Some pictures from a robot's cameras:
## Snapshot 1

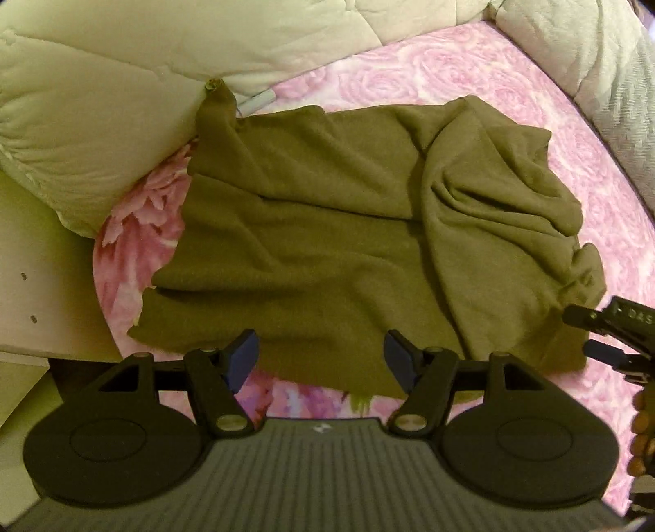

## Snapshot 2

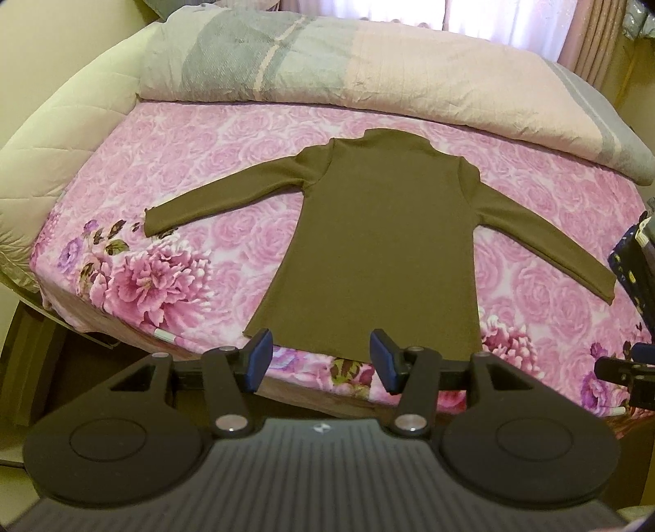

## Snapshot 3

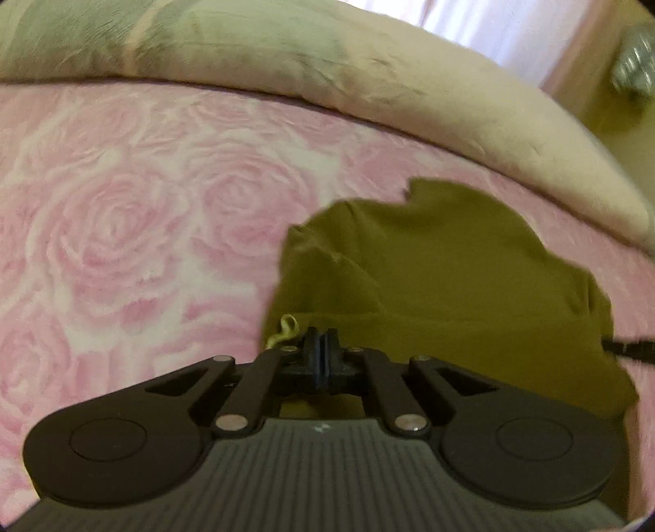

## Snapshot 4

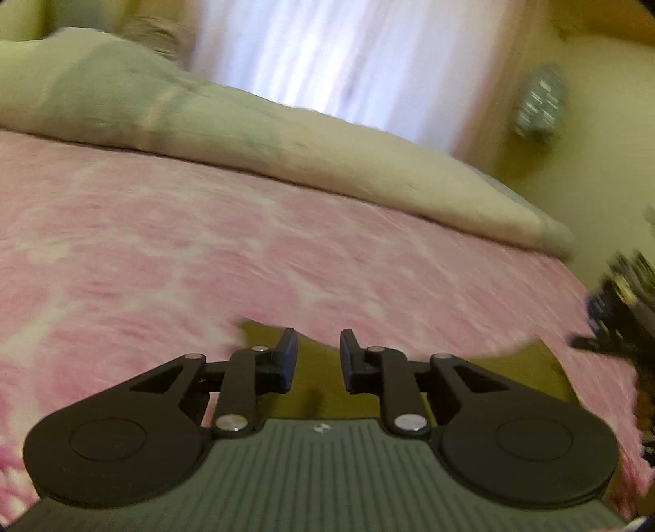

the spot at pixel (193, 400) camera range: 2.9 in
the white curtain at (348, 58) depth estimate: 56.8 in
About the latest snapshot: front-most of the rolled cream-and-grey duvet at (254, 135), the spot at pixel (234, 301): the spot at pixel (234, 301)
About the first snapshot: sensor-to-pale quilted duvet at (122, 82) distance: 7.5 in
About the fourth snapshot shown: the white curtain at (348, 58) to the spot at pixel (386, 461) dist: 72.2 in
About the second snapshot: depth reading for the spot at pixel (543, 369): 16.2 in
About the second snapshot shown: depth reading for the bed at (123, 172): 29.3 in
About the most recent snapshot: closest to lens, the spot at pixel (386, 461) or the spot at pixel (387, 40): the spot at pixel (386, 461)
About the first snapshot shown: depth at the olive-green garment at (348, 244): 10.1 in
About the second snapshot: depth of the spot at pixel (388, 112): 30.6 in
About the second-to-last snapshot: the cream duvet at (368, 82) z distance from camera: 12.0 in
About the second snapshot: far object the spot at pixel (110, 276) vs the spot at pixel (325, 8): the spot at pixel (325, 8)
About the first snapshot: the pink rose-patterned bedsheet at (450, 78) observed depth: 13.6 in
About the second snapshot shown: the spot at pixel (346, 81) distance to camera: 29.9 in
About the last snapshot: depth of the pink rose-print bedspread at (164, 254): 11.4 in
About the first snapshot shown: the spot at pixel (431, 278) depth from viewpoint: 9.8 in
